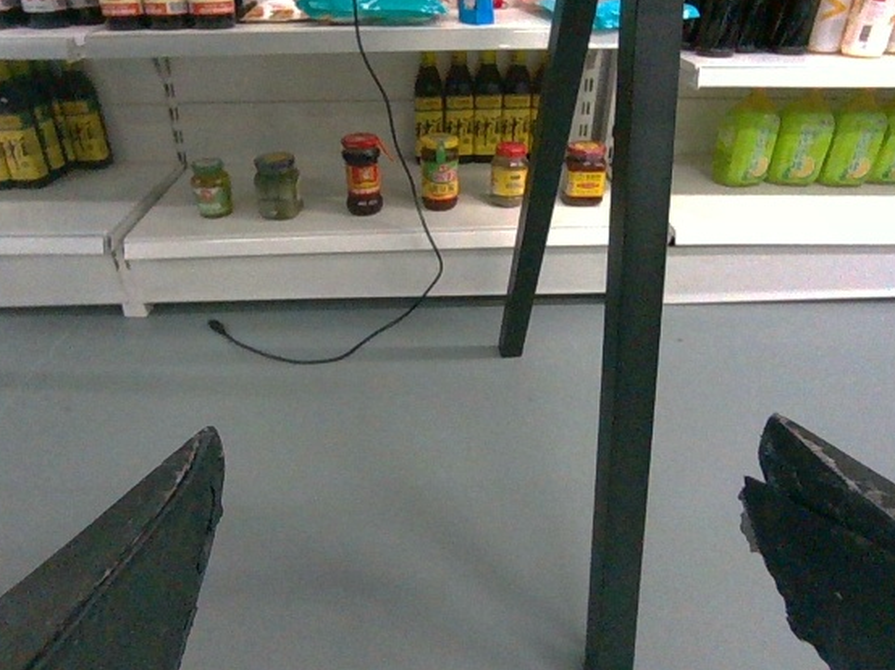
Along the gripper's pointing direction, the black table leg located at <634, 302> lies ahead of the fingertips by 0.364 m.
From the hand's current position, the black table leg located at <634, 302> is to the right.
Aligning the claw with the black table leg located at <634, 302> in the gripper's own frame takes 0.147 m right and 0.191 m down.
